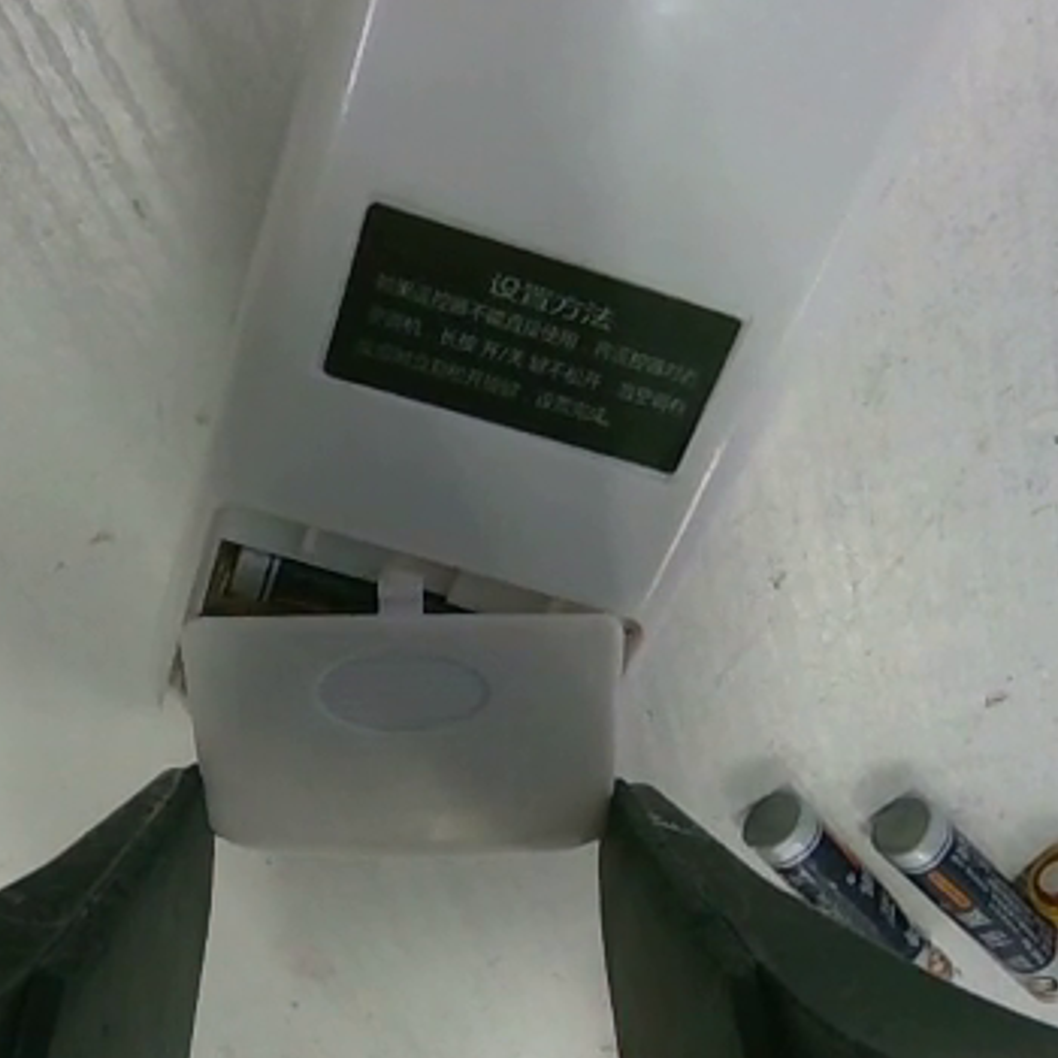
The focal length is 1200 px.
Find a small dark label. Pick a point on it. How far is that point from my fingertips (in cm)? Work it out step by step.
Where the fingertips would meet: at (405, 796), depth ≈ 14.9 cm
Small dark label: at (485, 331), depth ≈ 11.2 cm
Ahead = object depth − fingertip depth = 11.2 − 14.9 = -3.7 cm
Right of the fingertips ≈ 0.8 cm
Down from the fingertips ≈ -4.8 cm
Distance = √(ahead² + right² + down²) = √((-3.7)² + 0.8² + (-4.8)²) = 6.1 cm
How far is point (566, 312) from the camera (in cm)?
11.1
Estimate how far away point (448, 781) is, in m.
0.137
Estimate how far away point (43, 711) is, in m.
0.160
